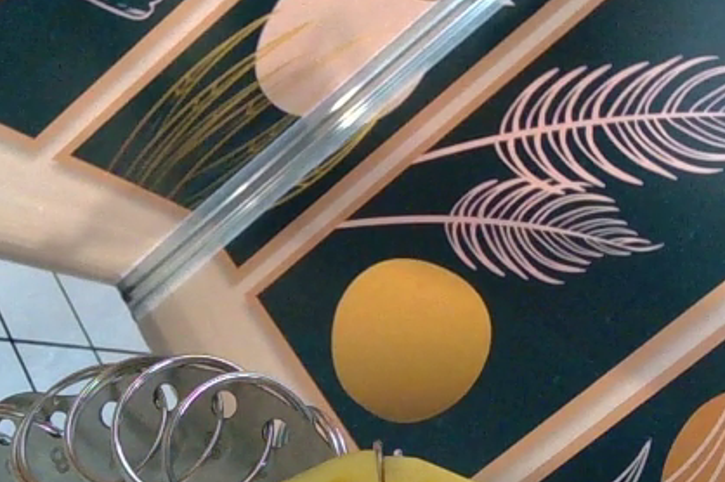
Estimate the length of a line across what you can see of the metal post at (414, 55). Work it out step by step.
Real size ≈ 5.2 cm
Endpoints: (398, 37), (428, 71)
Size in pixels = √((428 − 398)² + (71 − 37)²) = 45 px
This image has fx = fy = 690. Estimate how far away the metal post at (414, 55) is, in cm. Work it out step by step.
Depth = focal length × real size ÷ size in pixels = 690 × 5.2 ÷ 45 = 79.7 cm
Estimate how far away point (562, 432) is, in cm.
67.9
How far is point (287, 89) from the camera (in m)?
0.744
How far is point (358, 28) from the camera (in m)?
0.737
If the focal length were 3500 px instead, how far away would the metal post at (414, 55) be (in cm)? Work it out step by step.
Depth = focal length × real size ÷ size in pixels = 3500 × 5.2 ÷ 45 = 404.4 cm
